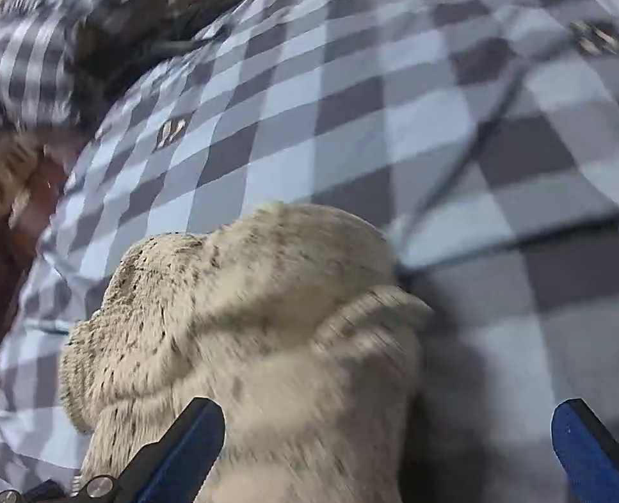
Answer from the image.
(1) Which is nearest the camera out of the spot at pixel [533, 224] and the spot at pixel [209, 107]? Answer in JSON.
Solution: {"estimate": "spot at pixel [533, 224]"}
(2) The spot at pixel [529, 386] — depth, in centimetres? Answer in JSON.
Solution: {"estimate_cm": 18.2}
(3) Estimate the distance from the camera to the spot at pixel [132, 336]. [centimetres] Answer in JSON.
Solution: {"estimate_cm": 21.2}
